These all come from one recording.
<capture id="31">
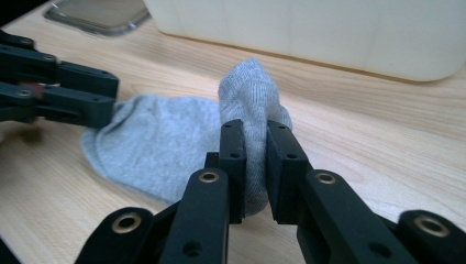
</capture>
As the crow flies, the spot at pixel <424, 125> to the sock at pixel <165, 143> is 6.6 inches.
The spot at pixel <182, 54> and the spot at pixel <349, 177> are 7.3 inches apart.
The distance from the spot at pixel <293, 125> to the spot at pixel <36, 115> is 6.5 inches.
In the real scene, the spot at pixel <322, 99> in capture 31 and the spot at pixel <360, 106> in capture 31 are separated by 1.0 inches, point to point.
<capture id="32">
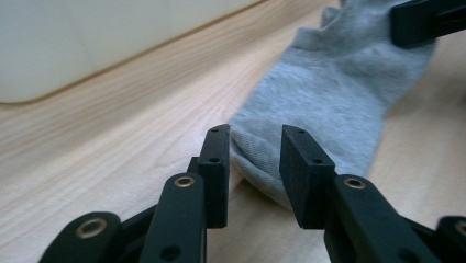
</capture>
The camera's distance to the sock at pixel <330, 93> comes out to 5.9 inches.
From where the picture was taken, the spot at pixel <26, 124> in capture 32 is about 5.0 inches away.
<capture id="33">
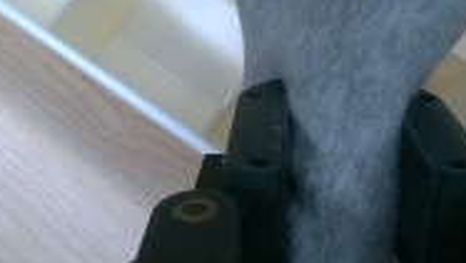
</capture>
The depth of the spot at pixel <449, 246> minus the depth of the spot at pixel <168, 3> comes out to -5.6 inches.
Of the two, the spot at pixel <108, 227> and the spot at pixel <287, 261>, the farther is the spot at pixel <108, 227>.
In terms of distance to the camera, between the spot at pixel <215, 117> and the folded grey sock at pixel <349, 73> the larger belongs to the spot at pixel <215, 117>.
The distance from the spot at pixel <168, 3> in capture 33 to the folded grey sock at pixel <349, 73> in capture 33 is 5.7 inches.
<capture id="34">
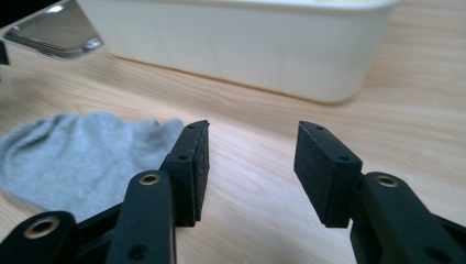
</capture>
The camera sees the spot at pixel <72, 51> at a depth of 11.9 inches.
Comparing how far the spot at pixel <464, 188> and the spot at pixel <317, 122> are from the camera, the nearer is the spot at pixel <464, 188>.
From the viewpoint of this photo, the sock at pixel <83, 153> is 6.8 inches away.
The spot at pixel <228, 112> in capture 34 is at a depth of 7.7 inches.
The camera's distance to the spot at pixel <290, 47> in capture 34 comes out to 6.3 inches.
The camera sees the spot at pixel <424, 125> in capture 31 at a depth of 5.8 inches.
